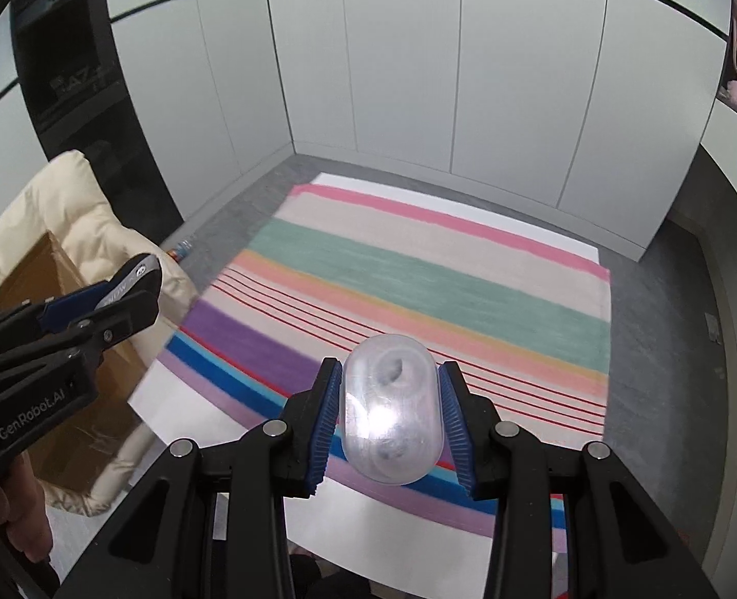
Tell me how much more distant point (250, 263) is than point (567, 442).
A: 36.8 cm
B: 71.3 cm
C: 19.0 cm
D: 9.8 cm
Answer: C: 19.0 cm
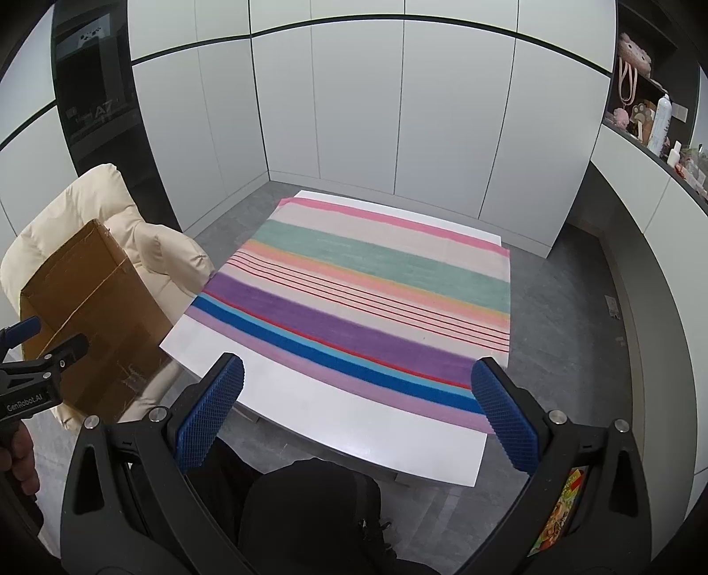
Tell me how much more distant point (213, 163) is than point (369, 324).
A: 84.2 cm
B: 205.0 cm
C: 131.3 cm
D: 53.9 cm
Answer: A: 84.2 cm
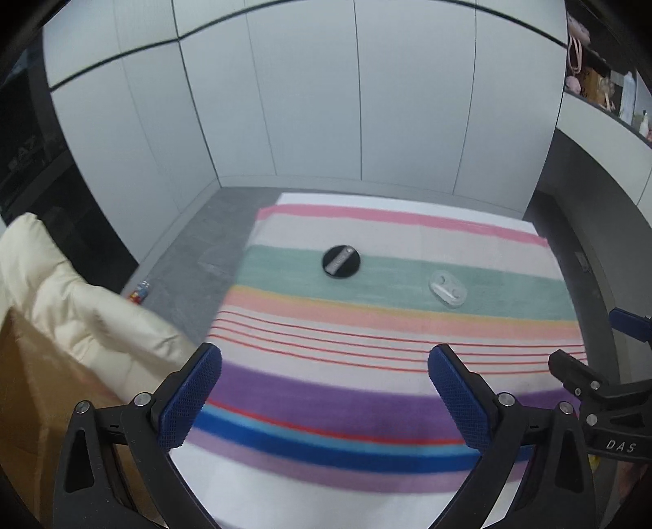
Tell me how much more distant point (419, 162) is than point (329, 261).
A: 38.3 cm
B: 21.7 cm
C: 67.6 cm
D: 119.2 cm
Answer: C: 67.6 cm
